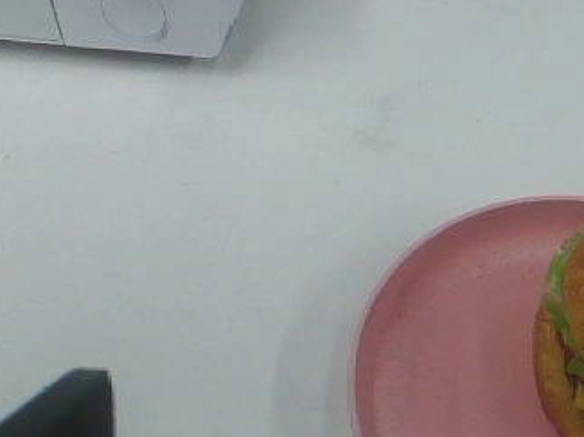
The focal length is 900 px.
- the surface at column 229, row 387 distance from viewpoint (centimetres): 40.5
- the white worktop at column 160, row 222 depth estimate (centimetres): 46.8
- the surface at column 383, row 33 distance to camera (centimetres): 55.7
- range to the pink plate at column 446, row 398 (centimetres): 39.3
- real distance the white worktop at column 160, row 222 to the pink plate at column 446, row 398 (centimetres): 17.3
